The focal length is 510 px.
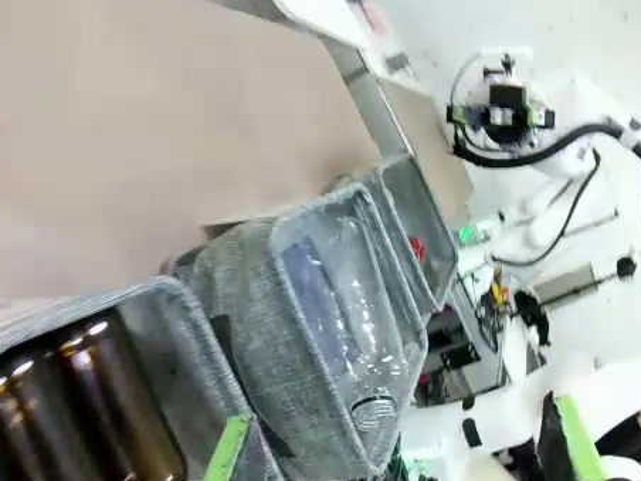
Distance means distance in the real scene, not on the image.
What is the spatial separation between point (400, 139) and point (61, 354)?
1.64 metres

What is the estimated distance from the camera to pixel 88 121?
0.38 m

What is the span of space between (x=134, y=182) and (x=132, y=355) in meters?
0.15

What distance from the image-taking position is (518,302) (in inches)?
92.65

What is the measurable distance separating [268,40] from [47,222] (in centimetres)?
55.7

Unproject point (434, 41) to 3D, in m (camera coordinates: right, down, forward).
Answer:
(0.743, -1.301, 3.141)

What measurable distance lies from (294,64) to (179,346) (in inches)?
24.72

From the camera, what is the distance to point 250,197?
549 millimetres

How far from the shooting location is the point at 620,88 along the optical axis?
2687 mm

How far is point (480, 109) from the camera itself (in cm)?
70.7

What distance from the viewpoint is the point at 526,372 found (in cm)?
206.9

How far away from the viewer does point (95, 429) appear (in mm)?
277

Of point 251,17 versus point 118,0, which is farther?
point 251,17

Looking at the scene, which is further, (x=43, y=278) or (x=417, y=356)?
(x=417, y=356)

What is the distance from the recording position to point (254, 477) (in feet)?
0.39

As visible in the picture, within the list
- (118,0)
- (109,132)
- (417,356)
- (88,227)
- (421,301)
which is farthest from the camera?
(421,301)

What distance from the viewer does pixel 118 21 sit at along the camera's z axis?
0.46m

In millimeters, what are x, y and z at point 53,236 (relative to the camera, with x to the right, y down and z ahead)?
(-179, -5, 313)

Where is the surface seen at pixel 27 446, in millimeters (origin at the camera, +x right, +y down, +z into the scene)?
(-158, 108, 230)

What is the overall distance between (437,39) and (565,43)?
82.6cm

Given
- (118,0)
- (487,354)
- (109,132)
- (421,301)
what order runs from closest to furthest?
(109,132) < (118,0) < (421,301) < (487,354)

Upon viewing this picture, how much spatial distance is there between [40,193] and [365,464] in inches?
12.35

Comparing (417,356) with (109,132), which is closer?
(109,132)
